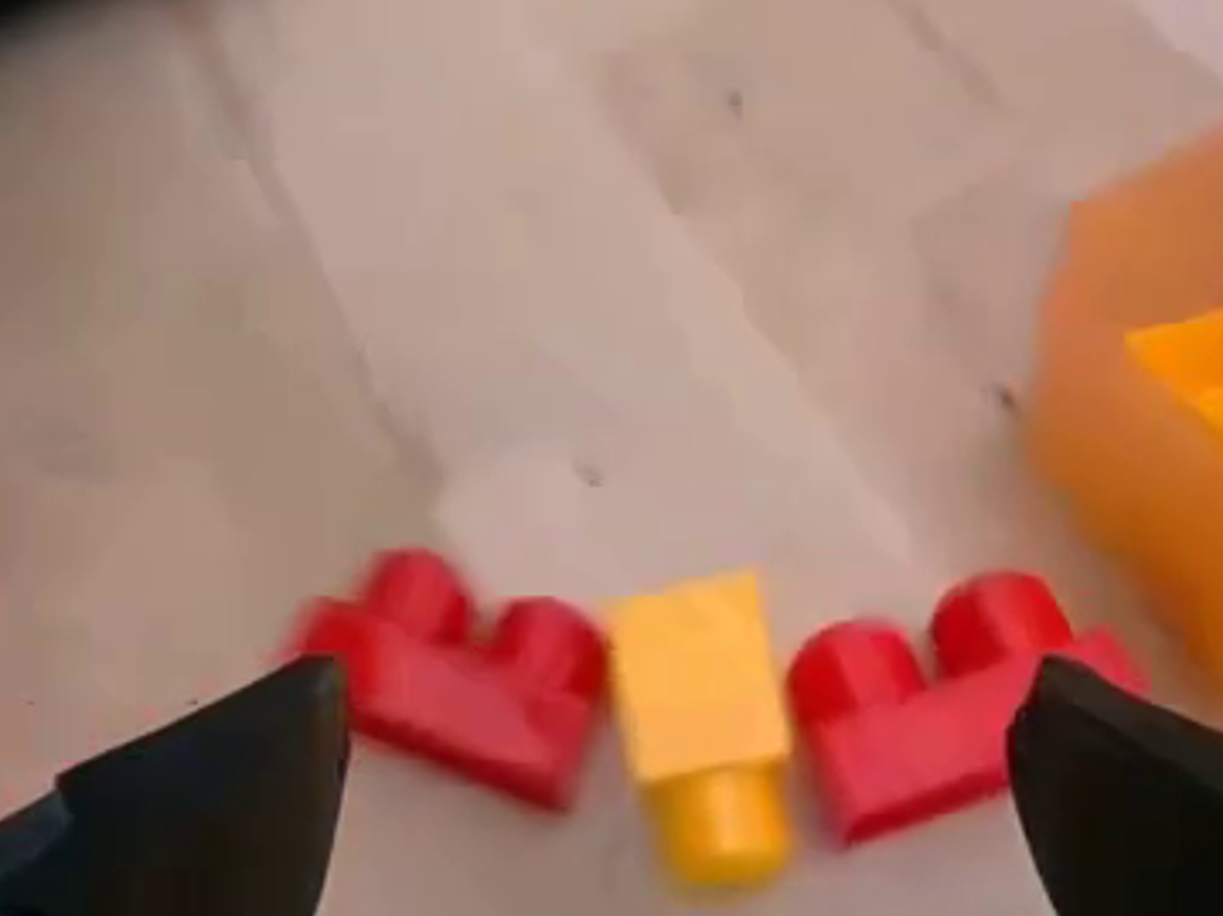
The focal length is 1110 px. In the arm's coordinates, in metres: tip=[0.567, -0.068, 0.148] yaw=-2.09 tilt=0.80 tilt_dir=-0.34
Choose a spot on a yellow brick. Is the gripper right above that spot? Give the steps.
Yellow brick: at (696, 716)
Spot straight below the gripper: (747, 857)
Offset right in the image ~ -0.008 m
Offset up in the image ~ 0.028 m
Image right, in the arm's axes = (cos(yaw), sin(yaw)) = (cos(-2.09), sin(-2.09)) = (-0.496, -0.868)
Image up, in the arm's axes = (-sin(yaw), cos(yaw)) = (0.868, -0.496)
Move = offset right * image right + offset up * image up = -0.008 * (-0.496, -0.868) + 0.028 * (0.868, -0.496) = (0.028, -0.007) m
Target = tip + move = (0.567, -0.068) + (0.028, -0.007) = (0.595, -0.075) m
Distance to move = sqrt(0.028**2 + (-0.007)**2) = 0.029 m
Lined up (within 0.02 m)? 0.029 >= 0.02, so no
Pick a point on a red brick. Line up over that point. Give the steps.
Red brick: at (454, 672)
Spot straight below the gripper: (747, 857)
Offset right in the image ~ -0.064 m
Offset up in the image ~ 0.041 m
Image right, in the arm's axes = (cos(yaw), sin(yaw)) = (cos(-2.09), sin(-2.09)) = (-0.496, -0.868)
Image up, in the arm's axes = (-sin(yaw), cos(yaw)) = (0.868, -0.496)
Move = offset right * image right + offset up * image up = -0.064 * (-0.496, -0.868) + 0.041 * (0.868, -0.496) = (0.067, 0.035) m
Target = tip + move = (0.567, -0.068) + (0.067, 0.035) = (0.634, -0.033) m
Distance to move = sqrt(0.067**2 + 0.035**2) = 0.076 m
Lined up to begin with (within 0.02 m)? 0.076 >= 0.02, so no
